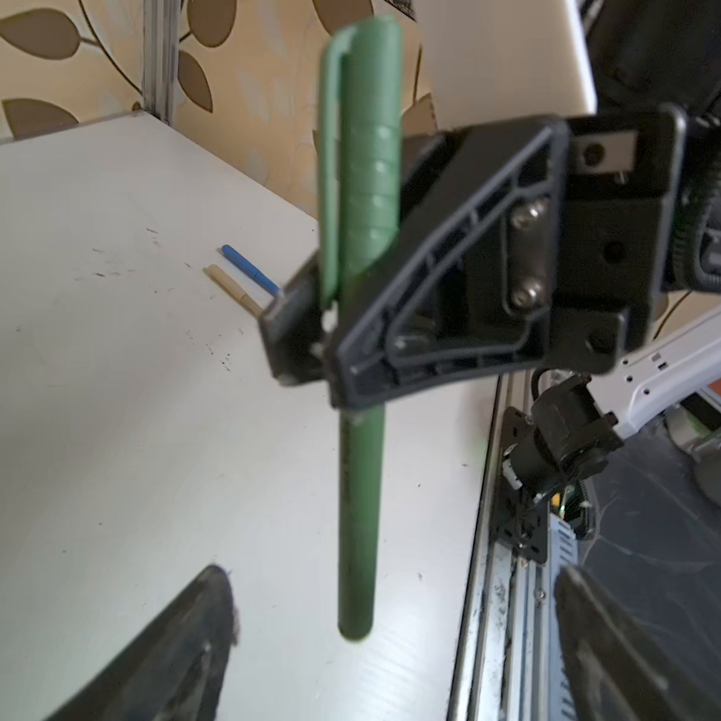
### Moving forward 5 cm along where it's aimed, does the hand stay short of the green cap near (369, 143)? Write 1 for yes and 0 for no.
0

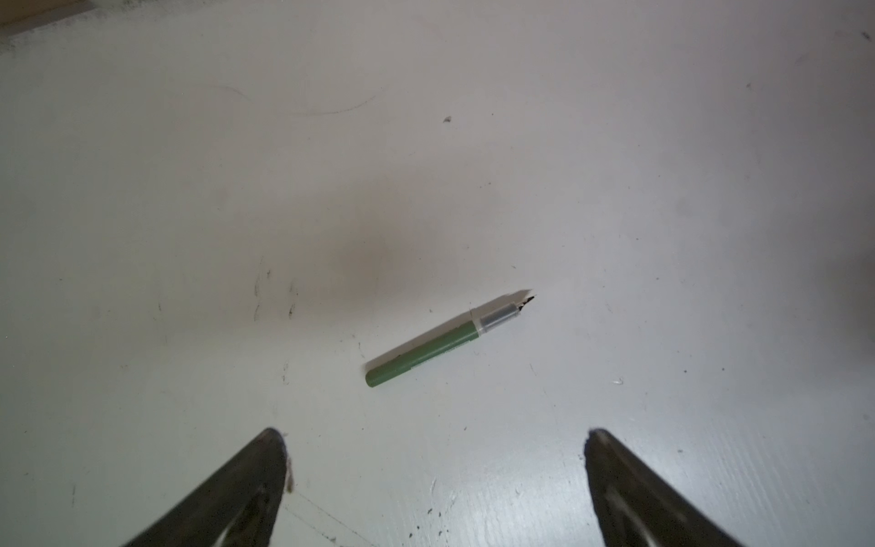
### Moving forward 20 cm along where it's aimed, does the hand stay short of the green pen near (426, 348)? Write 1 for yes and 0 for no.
0

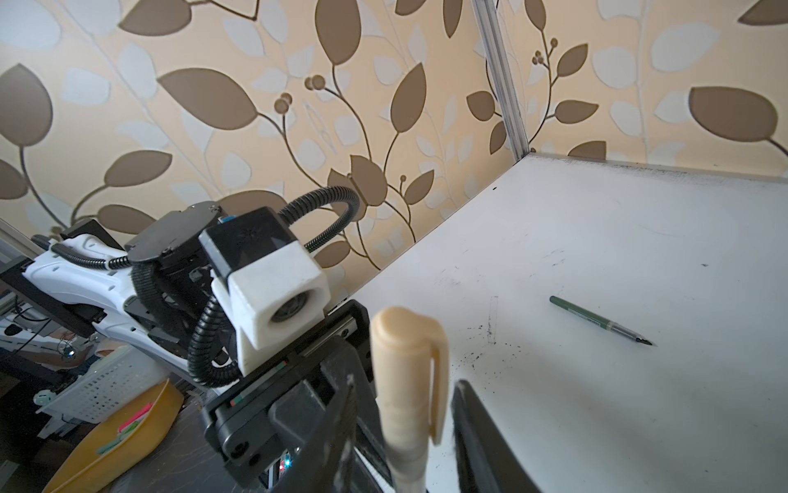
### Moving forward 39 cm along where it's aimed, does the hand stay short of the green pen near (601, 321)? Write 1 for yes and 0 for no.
0

